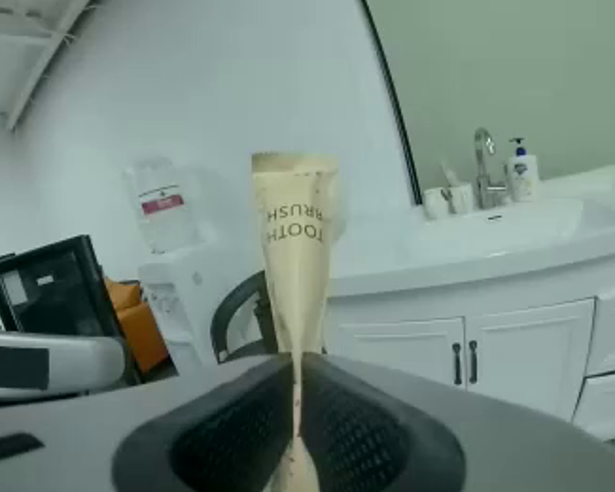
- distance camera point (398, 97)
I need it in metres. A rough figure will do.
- 1.01 meters
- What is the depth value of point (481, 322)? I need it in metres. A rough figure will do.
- 0.57 meters
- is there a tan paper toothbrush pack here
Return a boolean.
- True
